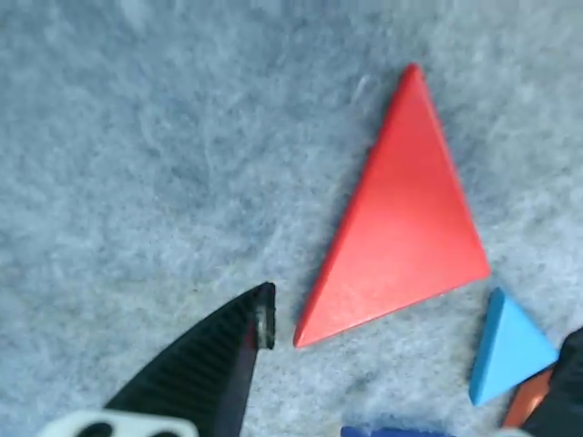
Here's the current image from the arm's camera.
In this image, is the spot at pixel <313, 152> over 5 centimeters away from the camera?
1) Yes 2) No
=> 1
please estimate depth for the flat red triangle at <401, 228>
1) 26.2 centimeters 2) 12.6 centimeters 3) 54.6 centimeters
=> 2
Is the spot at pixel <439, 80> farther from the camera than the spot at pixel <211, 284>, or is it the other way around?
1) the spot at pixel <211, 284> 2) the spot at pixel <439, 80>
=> 1
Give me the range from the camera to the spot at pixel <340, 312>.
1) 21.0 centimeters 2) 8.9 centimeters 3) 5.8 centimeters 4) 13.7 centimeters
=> 4
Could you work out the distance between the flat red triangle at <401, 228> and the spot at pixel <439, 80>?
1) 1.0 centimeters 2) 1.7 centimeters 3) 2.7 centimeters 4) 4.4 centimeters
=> 4
